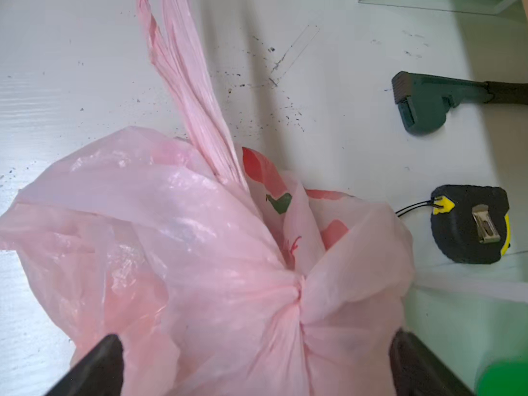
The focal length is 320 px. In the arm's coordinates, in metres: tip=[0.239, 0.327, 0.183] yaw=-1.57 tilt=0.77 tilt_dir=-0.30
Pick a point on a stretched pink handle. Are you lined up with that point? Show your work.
Stretched pink handle: at (177, 58)
Spot straight below the gripper: (195, 294)
Error right in the picture ≈ -0.027 m
Error up in the picture ≈ 0.109 m
Picture right, in the arm's axes = (cos(yaw), sin(yaw)) = (cos(-1.57), sin(-1.57)) = (0.001, -1.000)
Picture up, in the arm's axes = (-sin(yaw), cos(yaw)) = (1.000, 0.001)
Move = error right × picture right + error up × picture up = -0.027 × (0.001, -1.000) + 0.109 × (1.000, 0.001) = (0.109, 0.027) m
New position = tip + move = (0.239, 0.327) + (0.109, 0.027) = (0.348, 0.354) m
Length of the move = √(0.109² + 0.027²) = 0.112 m
Lined up (within 0.02 m)? 0.112 ≥ 0.02, so no
